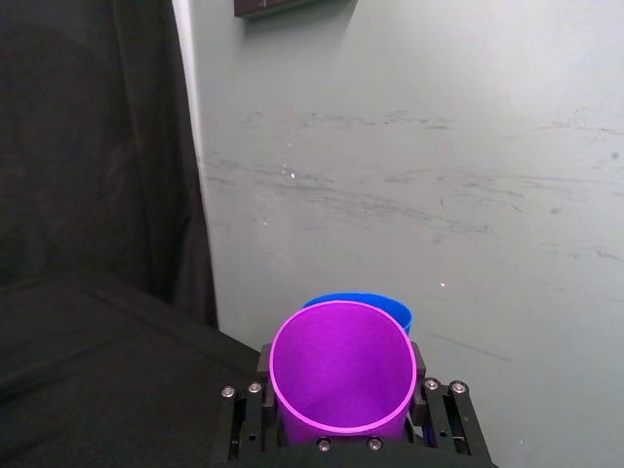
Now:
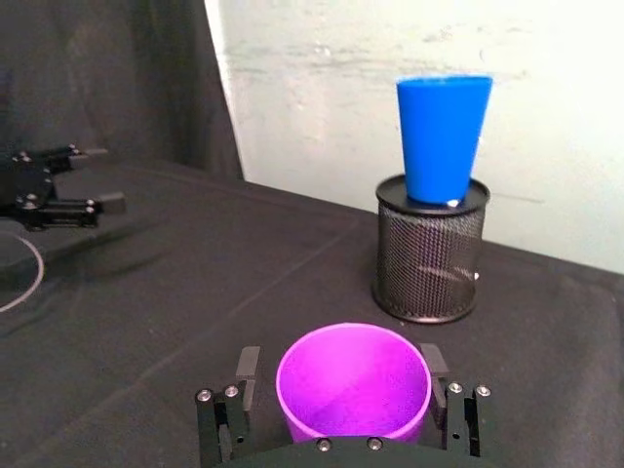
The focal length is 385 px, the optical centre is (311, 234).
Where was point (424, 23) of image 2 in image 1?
[386, 164]
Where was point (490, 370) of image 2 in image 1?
out of view
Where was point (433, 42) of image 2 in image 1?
[394, 183]
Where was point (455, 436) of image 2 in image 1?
on the gripper
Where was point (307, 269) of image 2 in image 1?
out of view
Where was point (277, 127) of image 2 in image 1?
[242, 238]
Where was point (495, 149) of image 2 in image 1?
[458, 297]
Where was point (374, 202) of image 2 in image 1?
hidden
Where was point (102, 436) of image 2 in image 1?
out of view
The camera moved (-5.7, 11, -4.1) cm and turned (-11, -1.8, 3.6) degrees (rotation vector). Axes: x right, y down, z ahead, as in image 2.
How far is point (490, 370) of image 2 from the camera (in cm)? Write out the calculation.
Match in image 1: out of view, so can't triangulate
Depth ≈ 26.0 cm
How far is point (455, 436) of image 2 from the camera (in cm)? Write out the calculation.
Match in image 1: it moves with the camera, so can't triangulate
Depth ≈ 12.1 cm
